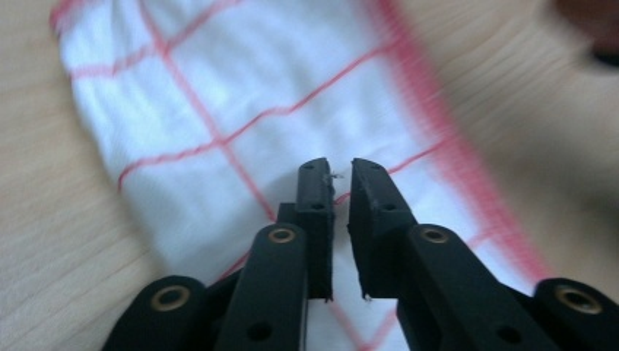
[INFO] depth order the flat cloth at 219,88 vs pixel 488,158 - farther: pixel 488,158
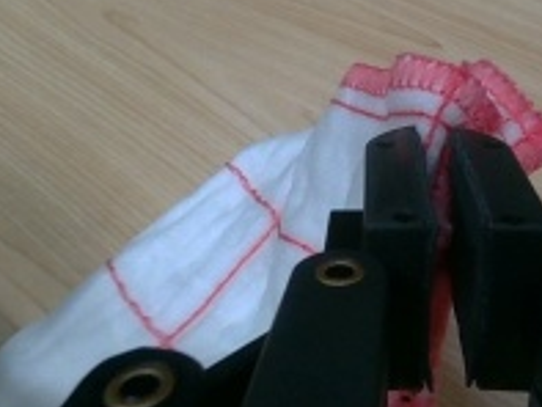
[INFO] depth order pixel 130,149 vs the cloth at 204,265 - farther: pixel 130,149
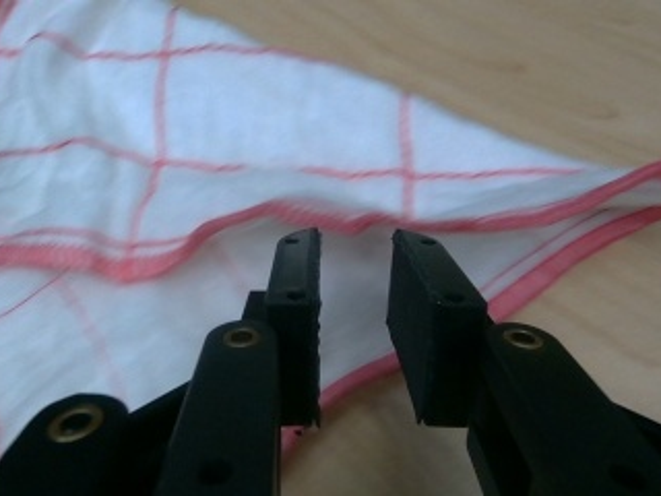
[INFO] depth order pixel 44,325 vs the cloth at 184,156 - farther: cloth at 184,156
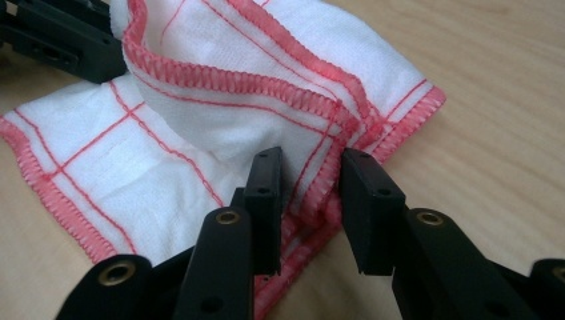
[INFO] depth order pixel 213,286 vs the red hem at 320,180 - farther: red hem at 320,180
